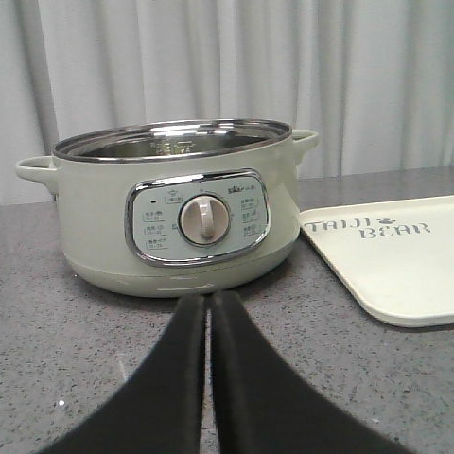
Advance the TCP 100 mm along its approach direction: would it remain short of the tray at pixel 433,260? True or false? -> True.
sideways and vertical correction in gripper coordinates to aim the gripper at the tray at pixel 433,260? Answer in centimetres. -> Shift 22.4 cm to the right and 14.3 cm down.
